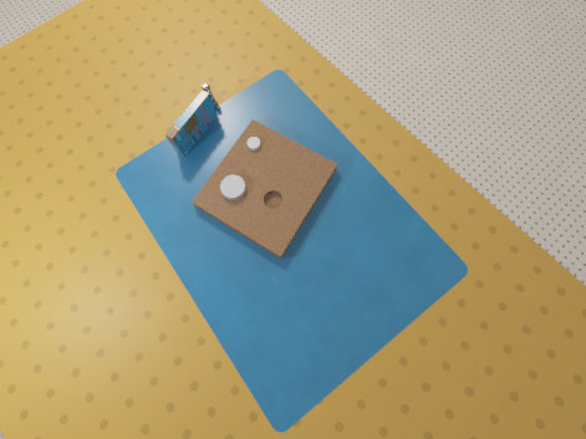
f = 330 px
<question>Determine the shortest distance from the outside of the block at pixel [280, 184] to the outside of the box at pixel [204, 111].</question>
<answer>7.9cm</answer>
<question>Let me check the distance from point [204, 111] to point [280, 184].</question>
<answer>20.6cm</answer>
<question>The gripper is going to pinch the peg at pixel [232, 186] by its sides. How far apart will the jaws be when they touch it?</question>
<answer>4.4cm</answer>
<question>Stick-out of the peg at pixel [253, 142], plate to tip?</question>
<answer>0.8cm</answer>
